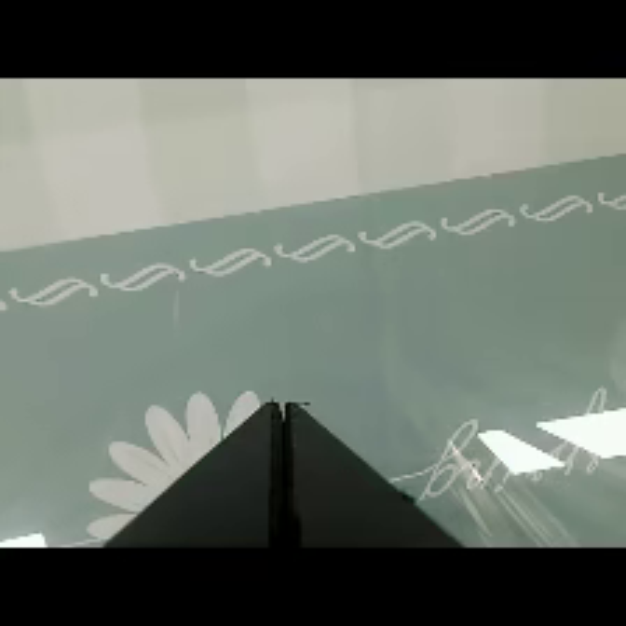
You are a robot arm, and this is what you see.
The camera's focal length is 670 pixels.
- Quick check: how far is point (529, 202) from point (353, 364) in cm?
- approx 10.2 centimeters
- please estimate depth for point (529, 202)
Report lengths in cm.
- 28.6 centimeters, roughly.
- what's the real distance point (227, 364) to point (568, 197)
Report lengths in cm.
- Roughly 16.3 centimeters in a straight line.
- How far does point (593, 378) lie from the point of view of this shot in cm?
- About 31.9 centimeters.
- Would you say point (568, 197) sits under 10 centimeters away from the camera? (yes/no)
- no
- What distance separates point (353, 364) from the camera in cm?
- Point (353, 364) sits about 29.6 centimeters away.
